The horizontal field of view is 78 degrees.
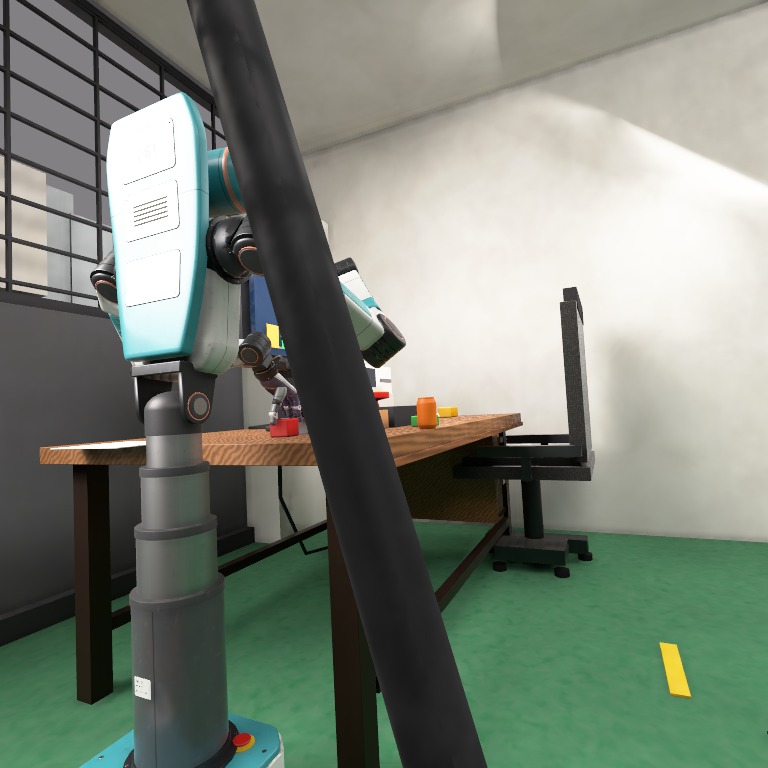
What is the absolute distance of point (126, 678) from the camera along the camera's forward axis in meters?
1.540

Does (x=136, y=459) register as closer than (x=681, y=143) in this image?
Yes

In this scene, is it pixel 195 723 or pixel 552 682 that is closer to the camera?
pixel 195 723

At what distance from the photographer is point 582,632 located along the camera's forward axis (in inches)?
66.53

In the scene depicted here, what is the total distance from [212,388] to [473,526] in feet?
8.801

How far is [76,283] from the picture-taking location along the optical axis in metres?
2.489

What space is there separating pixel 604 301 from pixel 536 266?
48.5 cm

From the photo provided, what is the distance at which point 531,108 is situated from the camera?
10.384 feet

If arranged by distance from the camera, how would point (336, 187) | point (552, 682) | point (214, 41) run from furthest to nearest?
point (336, 187), point (552, 682), point (214, 41)

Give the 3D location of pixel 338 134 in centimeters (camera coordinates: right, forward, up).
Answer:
(-35.4, 368.2, 194.2)

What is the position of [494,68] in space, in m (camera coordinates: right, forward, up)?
(0.711, 3.043, 2.030)

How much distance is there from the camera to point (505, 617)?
1.839 meters

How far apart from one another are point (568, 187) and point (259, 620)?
118.96 inches

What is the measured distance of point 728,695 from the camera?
1.299 metres

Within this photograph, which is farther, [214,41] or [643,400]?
[643,400]

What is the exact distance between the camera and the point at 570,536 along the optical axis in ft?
8.083

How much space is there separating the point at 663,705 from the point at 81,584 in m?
1.697

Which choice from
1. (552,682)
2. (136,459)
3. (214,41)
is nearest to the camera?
(214,41)

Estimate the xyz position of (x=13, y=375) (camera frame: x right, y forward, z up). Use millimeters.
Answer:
(-1538, 1963, 35)

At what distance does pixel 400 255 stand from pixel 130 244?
2.795m

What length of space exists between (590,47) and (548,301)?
5.086ft

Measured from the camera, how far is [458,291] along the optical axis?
3349mm

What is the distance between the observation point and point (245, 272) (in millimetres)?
941
